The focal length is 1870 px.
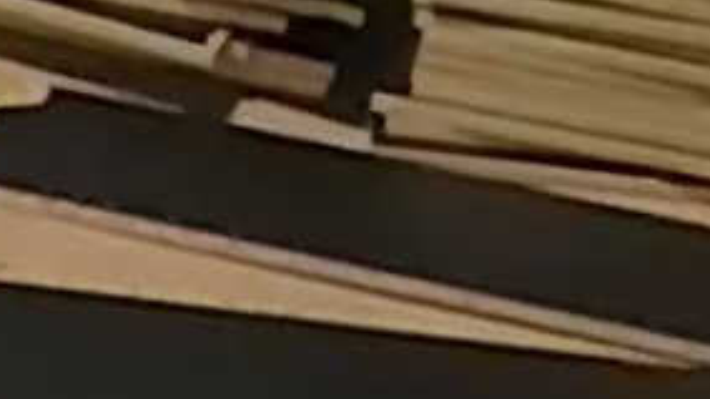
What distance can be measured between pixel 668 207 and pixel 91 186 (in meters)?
0.350

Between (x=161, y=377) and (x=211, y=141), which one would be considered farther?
(x=211, y=141)

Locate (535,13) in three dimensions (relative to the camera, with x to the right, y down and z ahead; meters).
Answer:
(0.108, -0.112, 1.128)

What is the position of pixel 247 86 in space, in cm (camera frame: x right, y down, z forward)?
(-6.7, -7.0, 115.9)

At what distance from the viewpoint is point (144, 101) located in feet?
3.755

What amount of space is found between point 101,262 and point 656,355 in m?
0.304

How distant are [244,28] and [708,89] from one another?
0.934 feet

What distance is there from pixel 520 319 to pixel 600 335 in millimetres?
44

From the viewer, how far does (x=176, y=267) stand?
3.365ft

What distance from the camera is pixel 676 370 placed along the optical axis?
1.010 m

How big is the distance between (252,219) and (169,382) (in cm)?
18.5

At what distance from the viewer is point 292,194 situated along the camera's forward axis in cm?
113.4

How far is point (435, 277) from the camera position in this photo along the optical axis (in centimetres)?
106.0

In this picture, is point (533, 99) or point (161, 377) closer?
point (161, 377)

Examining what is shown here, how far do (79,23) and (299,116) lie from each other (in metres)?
0.152

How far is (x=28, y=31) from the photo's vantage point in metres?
1.169

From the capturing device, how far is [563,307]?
1049 millimetres

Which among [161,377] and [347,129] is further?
[347,129]

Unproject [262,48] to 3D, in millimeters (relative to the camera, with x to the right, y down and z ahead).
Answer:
(-58, -94, 1157)

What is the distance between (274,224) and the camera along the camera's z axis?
111.3 centimetres

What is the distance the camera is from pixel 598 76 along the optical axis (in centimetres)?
113.5
